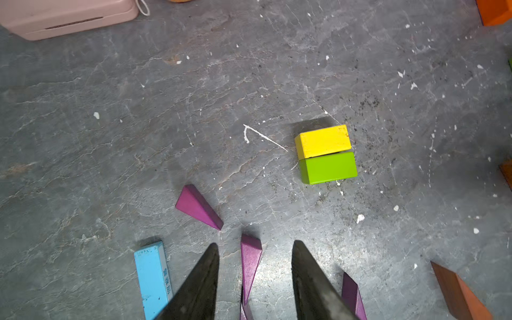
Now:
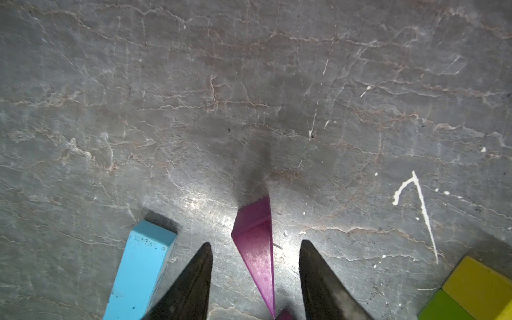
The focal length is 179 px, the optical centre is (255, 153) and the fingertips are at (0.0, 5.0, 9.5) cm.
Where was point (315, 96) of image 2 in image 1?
[182, 129]
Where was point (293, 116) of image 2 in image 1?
[179, 142]
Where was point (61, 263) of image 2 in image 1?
[108, 318]
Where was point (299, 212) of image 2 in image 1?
[211, 180]
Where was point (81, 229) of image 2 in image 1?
[110, 284]
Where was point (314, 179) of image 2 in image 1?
[207, 160]
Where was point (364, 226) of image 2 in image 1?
[244, 162]
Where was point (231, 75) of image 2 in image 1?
[142, 147]
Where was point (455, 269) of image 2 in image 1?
[296, 147]
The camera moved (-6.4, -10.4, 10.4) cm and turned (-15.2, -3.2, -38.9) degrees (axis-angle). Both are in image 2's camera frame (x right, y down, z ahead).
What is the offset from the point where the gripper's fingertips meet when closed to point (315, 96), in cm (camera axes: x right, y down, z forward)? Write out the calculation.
Same point in image 1: (182, 129)
Lens distortion: small
Without the rotation = (182, 129) rotated by (15.2, 3.2, 38.9) degrees = (236, 40)
Parallax in x = 236 - 315 = -79 px
Pixels from centre = 236 - 255 = -19 px
Depth = (focal length × move right - pixels from centre × move ahead) / parallax = (179 × (-6.4) - (-19) × 10.4) / (-79) = (-1145.6 - (-197.6)) / (-79) = -948 / (-79) = 12.0 cm
Right of the camera ≈ 4.1 cm
Down from the camera ≈ -3.6 cm
From the fingertips = (right, down, depth) - fingertips = (4.1, -3.6, 12.0) - (0.0, 5.0, 9.5) = (4.1, -8.6, 2.5) cm
Between the fingers? no
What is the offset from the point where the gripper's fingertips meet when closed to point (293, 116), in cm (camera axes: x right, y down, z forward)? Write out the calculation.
Same point in image 1: (179, 142)
Lens distortion: small
Without the rotation = (179, 142) rotated by (15.2, 3.2, 38.9) degrees = (225, 50)
Parallax in x = 225 - 293 = -68 px
Pixels from centre = 225 - 255 = -30 px
Depth = (focal length × move right - pixels from centre × move ahead) / parallax = (179 × (-6.4) - (-30) × 10.4) / (-68) = (-1145.6 - (-312)) / (-68) = -833.6 / (-68) = 12.3 cm
Right of the camera = (x - centre x) × depth / focal length = (293 - 255) × 12.3 / 179 = 2.6 cm
Down from the camera = (y - centre y) × depth / focal length = (116 - 153) × 12.3 / 179 = -2.5 cm
From the fingertips = (right, down, depth) - fingertips = (2.6, -2.5, 12.3) - (0.0, 5.0, 9.5) = (2.6, -7.5, 2.8) cm
Between the fingers? no
